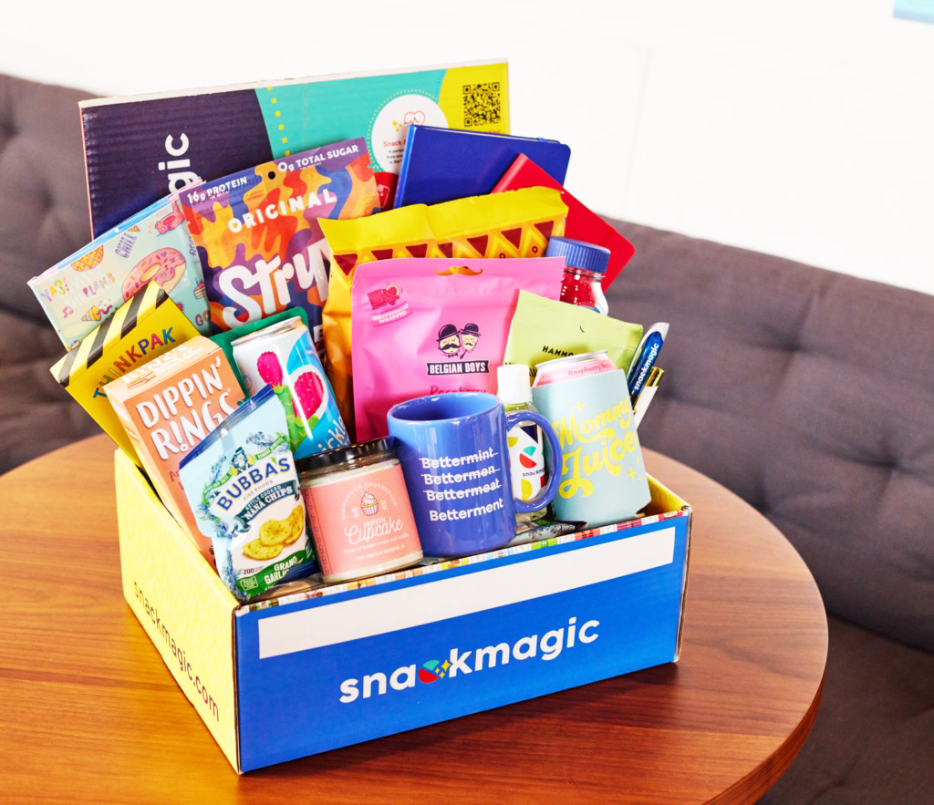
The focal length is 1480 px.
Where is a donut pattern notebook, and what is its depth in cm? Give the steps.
Location: (124, 273)
Endpoints: (42, 305), (193, 245)
Apparent span = sqrt((193 - 42)**2 + (305 - 245)**2) = 162 px
Actual span ~ 10.3 cm
Distance = focal length * actual span / apparent span = 1480 * 10.3 / 162 = 94.1 cm
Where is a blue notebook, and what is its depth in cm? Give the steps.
Location: (468, 162)
Endpoints: (399, 171), (569, 149)
Apparent span = sqrt((569 - 399)**2 + (171 - 149)**2) = 171 px
Actual span ~ 12.0 cm
Distance = focal length * actual span / apparent span = 1480 * 12.0 / 171 = 103.9 cm
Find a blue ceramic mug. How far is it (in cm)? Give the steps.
Location: (462, 469)
Endpoints: (441, 395), (487, 550)
Apparent span = sqrt((487 - 441)**2 + (550 - 395)**2) = 162 px
Actual span ~ 9.9 cm
Distance = focal length * actual span / apparent span = 1480 * 9.9 / 162 = 90.4 cm
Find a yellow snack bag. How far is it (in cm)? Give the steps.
Location: (428, 238)
Endpoints: (323, 313), (556, 190)
Apparent span = sqrt((556 - 323)**2 + (313 - 190)**2) = 263 px
Actual span ~ 18.2 cm
Distance = focal length * actual span / apparent span = 1480 * 18.2 / 263 = 102.4 cm
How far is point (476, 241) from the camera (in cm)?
102.6
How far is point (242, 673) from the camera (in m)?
0.858
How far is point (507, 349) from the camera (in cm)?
98.9
